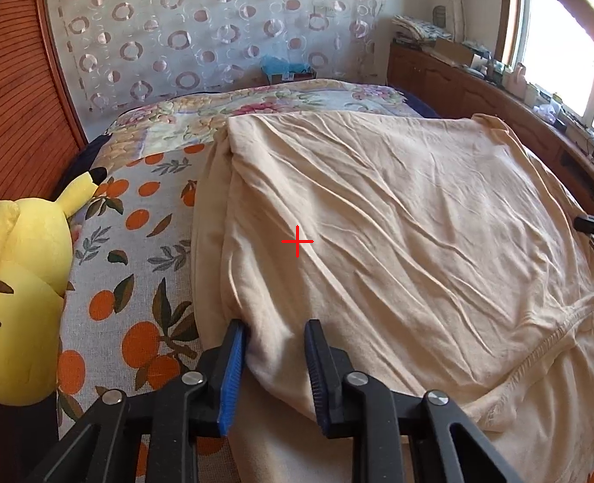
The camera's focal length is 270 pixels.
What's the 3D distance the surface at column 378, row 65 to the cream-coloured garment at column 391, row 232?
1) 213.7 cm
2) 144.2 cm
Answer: 1
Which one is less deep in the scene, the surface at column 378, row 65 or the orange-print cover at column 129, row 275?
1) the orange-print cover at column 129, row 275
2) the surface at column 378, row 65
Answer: 1
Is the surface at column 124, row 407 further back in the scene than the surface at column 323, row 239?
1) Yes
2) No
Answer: 2
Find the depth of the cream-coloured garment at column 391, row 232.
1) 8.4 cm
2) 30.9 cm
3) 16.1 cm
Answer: 3
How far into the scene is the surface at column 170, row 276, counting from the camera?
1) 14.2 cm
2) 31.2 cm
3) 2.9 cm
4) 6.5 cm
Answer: 1
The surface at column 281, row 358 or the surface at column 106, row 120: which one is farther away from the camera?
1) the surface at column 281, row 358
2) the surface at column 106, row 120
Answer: 2
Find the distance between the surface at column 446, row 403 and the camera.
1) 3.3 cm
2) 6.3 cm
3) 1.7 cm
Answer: 2
